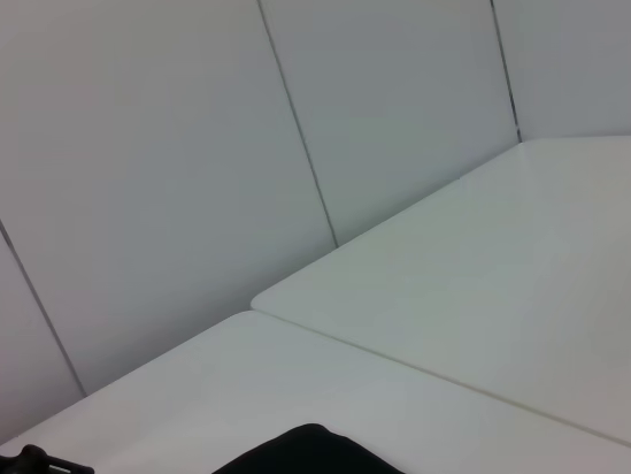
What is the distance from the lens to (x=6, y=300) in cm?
80.5

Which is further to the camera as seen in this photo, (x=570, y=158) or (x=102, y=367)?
(x=570, y=158)

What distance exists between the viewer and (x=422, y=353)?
643 mm

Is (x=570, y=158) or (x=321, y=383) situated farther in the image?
(x=570, y=158)

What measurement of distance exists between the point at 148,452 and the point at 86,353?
0.863 feet

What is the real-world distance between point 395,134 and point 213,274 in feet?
1.124

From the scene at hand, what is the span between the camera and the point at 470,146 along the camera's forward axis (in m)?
1.110

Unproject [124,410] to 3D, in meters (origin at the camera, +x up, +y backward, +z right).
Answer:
(-0.180, -0.731, -0.199)

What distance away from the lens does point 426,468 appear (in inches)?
19.60

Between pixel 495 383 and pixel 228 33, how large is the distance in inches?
21.62

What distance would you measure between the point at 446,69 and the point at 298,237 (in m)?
0.347

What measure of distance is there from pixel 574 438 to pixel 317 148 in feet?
1.907

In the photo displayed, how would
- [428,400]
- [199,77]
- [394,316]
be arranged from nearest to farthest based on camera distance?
[428,400] → [394,316] → [199,77]

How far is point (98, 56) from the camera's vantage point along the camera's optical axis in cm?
80.7

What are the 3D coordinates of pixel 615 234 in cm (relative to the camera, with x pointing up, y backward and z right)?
(0.3, -74.6, 31.9)

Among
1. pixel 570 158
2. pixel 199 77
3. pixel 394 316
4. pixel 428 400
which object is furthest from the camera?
pixel 570 158

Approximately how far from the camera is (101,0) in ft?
2.618

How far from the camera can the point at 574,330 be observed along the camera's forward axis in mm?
601

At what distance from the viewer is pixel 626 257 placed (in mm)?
692

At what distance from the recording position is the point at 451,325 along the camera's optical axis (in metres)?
0.676

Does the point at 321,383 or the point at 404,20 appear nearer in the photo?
the point at 321,383

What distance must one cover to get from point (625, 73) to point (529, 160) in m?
0.179

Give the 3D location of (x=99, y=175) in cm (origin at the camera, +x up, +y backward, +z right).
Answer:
(7.3, -83.2, -25.6)
